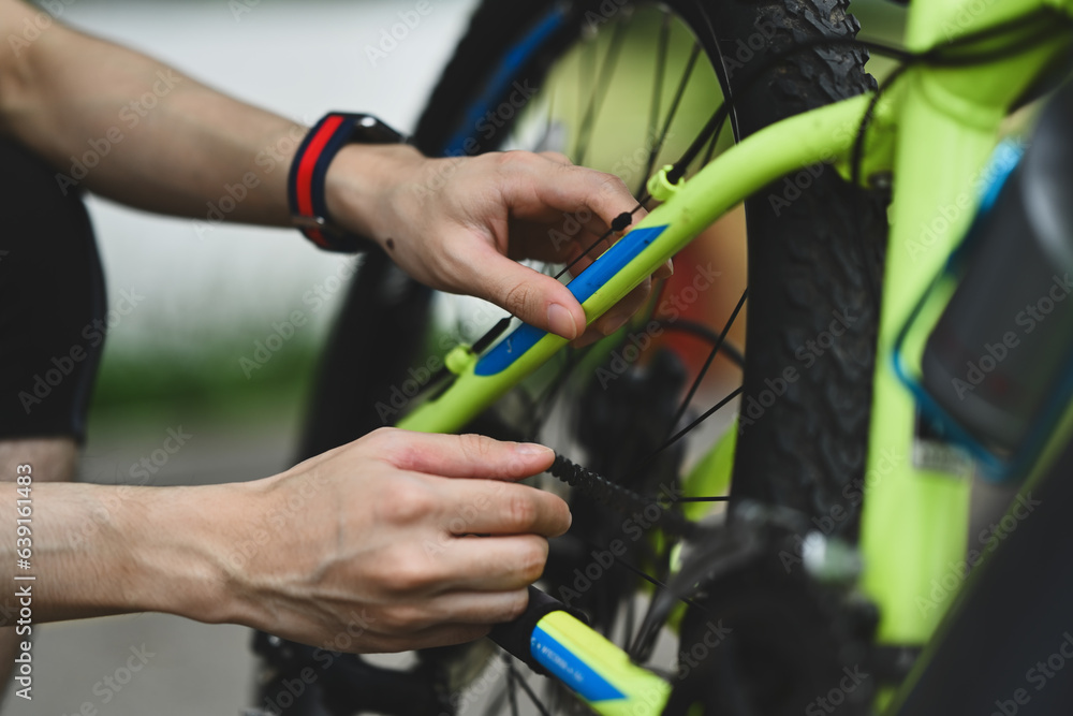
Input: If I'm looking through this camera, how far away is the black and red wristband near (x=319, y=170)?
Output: 59.1 centimetres.
